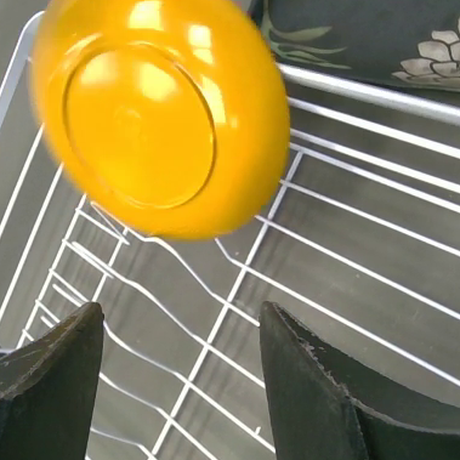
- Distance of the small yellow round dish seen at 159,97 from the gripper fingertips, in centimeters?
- Around 11.8 cm, I'd say.
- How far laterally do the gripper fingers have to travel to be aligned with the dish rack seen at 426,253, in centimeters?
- Close to 13.9 cm to the right.
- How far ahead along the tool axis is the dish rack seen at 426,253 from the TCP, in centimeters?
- 9.3 cm in the pointing direction.
